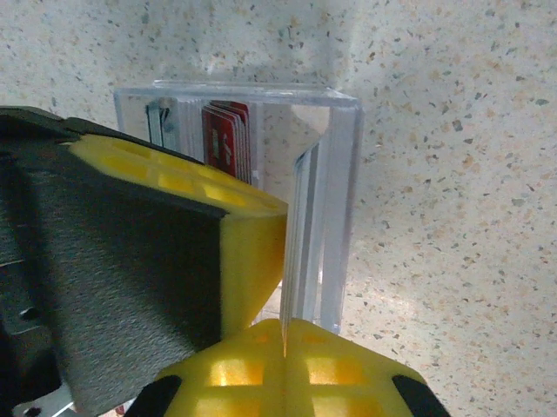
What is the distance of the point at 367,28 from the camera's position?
13.6 centimetres

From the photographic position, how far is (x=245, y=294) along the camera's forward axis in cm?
8.0

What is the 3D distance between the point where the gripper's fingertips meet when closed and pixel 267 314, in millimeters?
113

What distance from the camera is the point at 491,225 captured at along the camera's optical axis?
0.476ft

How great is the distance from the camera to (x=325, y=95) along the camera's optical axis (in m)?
0.15

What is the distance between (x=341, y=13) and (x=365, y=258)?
4.36 inches

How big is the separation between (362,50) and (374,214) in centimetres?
7.2

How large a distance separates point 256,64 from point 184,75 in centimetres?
4.0

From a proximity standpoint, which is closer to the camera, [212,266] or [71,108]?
[212,266]

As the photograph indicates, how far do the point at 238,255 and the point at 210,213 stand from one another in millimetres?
12

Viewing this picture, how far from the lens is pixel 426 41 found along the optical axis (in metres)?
0.13

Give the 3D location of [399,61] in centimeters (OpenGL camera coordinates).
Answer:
(4.8, 6.1, -13.6)

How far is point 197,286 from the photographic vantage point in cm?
7.2

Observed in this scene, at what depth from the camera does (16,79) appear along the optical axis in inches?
8.28

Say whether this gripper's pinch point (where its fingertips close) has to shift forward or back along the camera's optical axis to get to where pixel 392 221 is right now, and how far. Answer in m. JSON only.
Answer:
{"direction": "forward", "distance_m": 0.066}

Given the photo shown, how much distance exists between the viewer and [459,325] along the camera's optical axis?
165 millimetres

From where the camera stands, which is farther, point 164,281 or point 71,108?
point 71,108

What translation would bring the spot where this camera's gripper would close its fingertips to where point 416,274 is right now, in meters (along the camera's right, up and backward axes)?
(0.065, 0.004, -0.071)

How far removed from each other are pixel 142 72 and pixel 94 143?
0.12 m

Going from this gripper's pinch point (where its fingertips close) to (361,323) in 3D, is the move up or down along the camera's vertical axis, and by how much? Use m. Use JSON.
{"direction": "down", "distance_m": 0.026}

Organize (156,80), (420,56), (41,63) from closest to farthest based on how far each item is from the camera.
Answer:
(420,56) → (156,80) → (41,63)

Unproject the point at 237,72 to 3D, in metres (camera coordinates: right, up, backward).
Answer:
(-0.020, 0.066, -0.161)

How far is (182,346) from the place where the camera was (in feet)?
0.25

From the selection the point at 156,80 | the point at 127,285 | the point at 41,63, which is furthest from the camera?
the point at 41,63

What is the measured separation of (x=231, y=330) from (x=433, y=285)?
11.9 cm

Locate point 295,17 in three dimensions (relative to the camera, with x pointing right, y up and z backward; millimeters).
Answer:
(7, 83, -144)

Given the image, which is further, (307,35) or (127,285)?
(307,35)
